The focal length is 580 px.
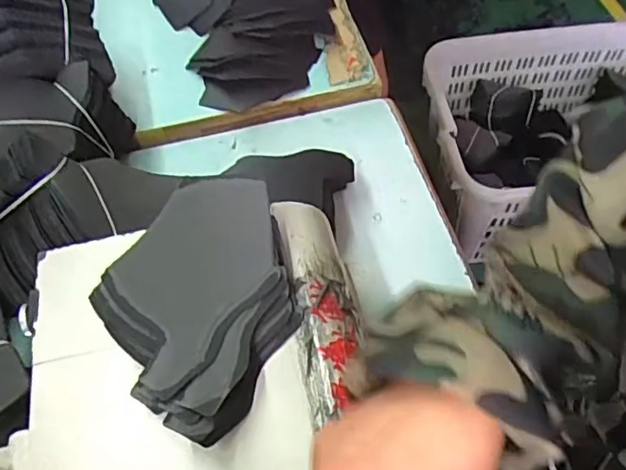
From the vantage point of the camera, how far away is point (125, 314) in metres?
0.38

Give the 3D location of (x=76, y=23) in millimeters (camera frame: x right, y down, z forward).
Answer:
(-240, -215, 580)

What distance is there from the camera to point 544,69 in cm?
153.3

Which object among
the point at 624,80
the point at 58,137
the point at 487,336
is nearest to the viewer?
the point at 487,336

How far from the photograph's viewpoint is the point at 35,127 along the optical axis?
0.54 metres

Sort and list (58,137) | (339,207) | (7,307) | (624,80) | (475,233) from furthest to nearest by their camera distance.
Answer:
1. (624,80)
2. (475,233)
3. (339,207)
4. (58,137)
5. (7,307)

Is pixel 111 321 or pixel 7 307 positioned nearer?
pixel 111 321

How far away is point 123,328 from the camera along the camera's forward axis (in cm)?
37.0

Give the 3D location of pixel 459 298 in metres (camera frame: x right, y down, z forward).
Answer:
(0.072, 0.031, 0.284)

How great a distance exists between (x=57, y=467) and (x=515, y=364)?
272 mm

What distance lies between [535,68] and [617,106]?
1.31 meters

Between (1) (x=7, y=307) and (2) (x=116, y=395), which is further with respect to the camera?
(1) (x=7, y=307)

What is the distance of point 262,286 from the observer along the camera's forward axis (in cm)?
38.6

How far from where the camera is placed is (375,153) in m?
0.65

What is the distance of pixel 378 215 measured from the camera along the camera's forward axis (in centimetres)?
60.3

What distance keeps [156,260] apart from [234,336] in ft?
0.26

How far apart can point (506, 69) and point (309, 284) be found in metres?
1.30

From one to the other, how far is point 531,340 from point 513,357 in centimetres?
1.2

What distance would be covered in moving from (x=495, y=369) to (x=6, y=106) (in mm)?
512

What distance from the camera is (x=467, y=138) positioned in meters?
1.39

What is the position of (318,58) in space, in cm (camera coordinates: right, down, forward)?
(0.7, -21.8, 70.9)

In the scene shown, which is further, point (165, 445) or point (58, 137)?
point (58, 137)

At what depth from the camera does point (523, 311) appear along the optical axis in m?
0.26
